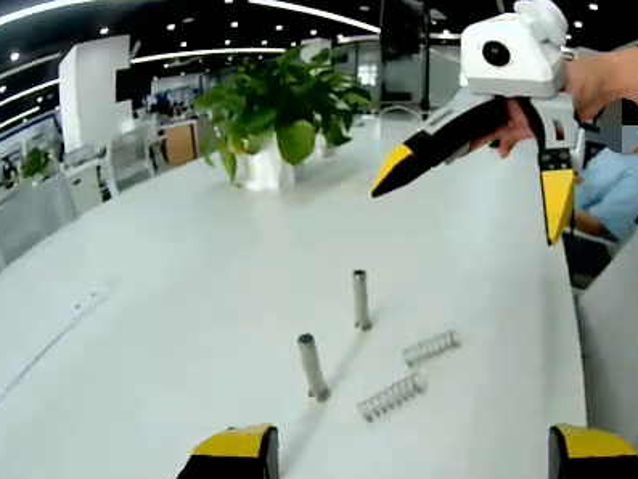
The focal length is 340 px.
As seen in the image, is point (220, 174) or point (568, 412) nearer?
point (568, 412)

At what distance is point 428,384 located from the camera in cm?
23.3

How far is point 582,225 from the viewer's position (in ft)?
2.522

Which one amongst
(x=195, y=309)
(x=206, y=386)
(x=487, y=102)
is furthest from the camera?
(x=195, y=309)

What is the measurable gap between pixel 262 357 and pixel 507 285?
270 millimetres

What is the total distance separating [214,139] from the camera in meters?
0.725

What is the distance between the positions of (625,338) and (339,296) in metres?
0.286

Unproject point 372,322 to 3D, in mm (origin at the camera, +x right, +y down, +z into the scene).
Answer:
(49, 77, 310)

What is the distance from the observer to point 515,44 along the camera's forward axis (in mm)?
183

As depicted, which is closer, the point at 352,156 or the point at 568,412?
the point at 568,412

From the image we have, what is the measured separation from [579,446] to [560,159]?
0.624 feet

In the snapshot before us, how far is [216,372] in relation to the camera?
27.6 cm

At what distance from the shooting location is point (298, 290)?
37.5cm

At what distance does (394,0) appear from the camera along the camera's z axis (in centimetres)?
145.8

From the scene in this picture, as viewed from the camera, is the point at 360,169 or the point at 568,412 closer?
the point at 568,412

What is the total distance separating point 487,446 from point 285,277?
0.287 meters

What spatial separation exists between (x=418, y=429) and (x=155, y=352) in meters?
0.262

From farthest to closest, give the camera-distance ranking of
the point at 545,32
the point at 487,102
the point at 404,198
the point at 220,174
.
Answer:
the point at 220,174 → the point at 404,198 → the point at 487,102 → the point at 545,32

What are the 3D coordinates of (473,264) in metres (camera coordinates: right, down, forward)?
(0.186, 0.028, 0.382)

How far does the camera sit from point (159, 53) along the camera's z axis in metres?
5.245

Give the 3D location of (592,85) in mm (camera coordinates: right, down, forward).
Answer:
(221, -147, 203)

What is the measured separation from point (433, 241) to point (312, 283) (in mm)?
178

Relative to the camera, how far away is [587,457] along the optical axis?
5.5 centimetres
